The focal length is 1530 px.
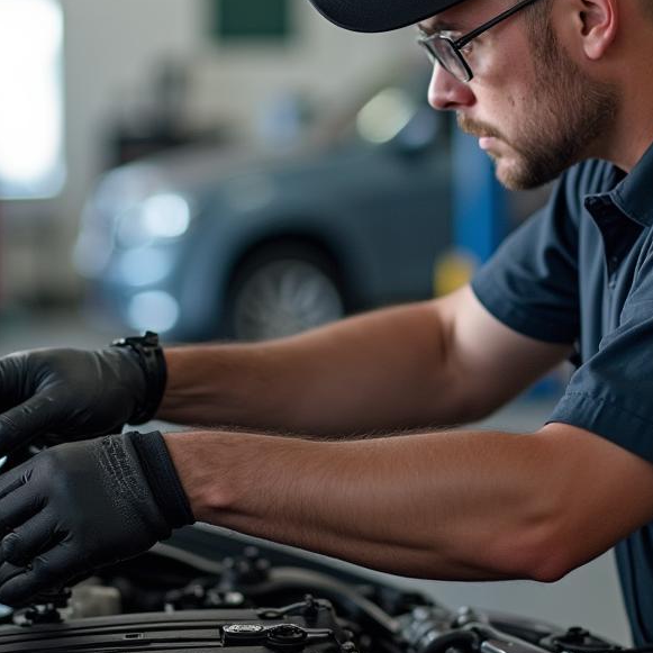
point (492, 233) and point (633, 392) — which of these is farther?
point (492, 233)

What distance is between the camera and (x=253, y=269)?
721 cm

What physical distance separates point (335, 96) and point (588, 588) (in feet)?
24.7

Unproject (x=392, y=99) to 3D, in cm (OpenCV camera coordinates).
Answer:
(32, -109, 733)

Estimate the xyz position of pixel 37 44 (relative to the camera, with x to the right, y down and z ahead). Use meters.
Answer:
(-2.06, -2.02, 10.90)

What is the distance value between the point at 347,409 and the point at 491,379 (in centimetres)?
22

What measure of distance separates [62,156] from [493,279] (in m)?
9.10

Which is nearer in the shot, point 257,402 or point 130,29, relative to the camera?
point 257,402

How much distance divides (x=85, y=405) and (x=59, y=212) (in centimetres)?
934

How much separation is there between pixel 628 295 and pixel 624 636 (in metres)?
2.11

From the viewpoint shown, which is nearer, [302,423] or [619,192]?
[619,192]

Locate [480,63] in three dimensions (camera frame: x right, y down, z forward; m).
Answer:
(0.16, -0.28, 1.62)

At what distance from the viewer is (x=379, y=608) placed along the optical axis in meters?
2.04

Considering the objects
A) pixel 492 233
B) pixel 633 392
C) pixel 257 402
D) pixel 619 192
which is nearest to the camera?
pixel 633 392

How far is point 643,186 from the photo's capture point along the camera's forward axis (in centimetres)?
165

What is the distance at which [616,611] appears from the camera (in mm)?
3756

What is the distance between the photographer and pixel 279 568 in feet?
6.88

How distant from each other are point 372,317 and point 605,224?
1.72 ft

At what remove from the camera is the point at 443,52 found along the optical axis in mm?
1654

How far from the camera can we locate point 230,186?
283 inches

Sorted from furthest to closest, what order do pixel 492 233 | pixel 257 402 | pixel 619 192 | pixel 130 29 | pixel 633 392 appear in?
pixel 130 29, pixel 492 233, pixel 257 402, pixel 619 192, pixel 633 392

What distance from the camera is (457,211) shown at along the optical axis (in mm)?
7215

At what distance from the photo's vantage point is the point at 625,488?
133cm
